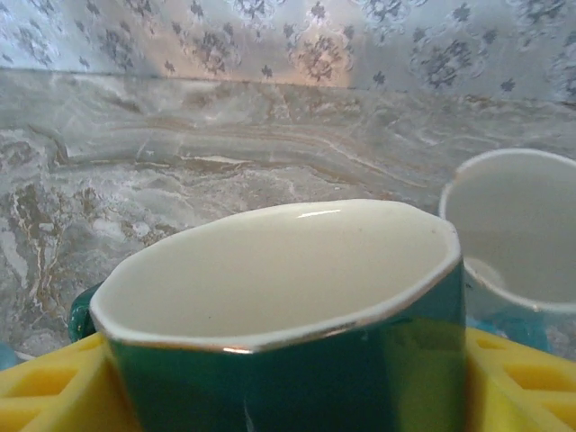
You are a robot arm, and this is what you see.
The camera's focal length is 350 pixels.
Comparing the dark green mug at pixel (298, 360) with pixel (483, 234), the nearer to the camera is the dark green mug at pixel (298, 360).
Between pixel (275, 76) and pixel (316, 180), the one that lies farther from the camera is pixel (275, 76).
Measured from the camera, pixel (31, 373) is 6.5cm away.
Of pixel (484, 200) and pixel (88, 65), the camera is closer to pixel (484, 200).
The camera depth at pixel (94, 142) is 36.7cm.
